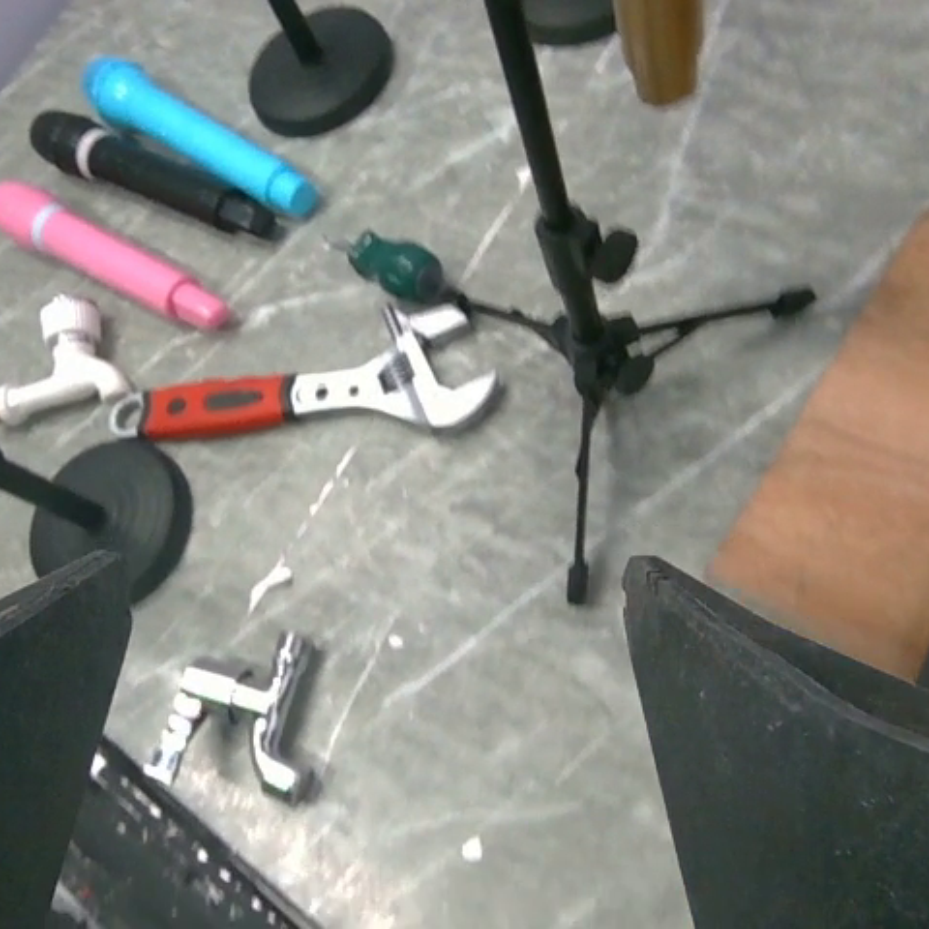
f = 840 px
- Along the approach vector, what's the offset from the TCP to the red-handled wrench? Use inches. Leave out the unit.
= 10.8
- Does the end effector need a leftward or rightward shift to align with the red-handled wrench?
= left
- Does the end effector need a leftward or rightward shift to align with the wooden board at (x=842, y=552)?
= right
- At what distance from the camera does the wooden board appear? Use inches. Leave out the unit.
= 14.8
- tool tip to the tripod stand at (x=597, y=339), distance please
Use inches. Leave out the unit.
= 10.3
